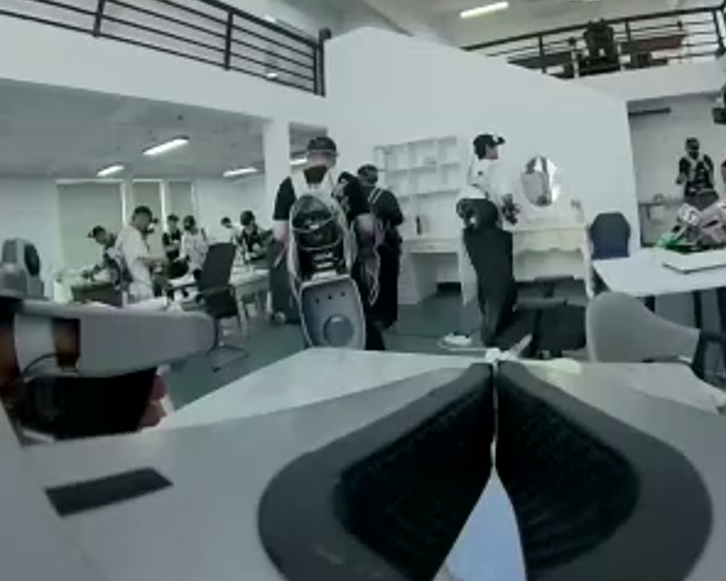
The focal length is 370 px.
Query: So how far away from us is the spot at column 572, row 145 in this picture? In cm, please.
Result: 319.7 cm
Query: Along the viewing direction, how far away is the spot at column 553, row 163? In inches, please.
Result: 132.1 in
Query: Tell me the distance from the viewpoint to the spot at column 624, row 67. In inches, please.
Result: 149.1 in
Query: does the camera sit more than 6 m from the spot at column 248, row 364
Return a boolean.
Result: False
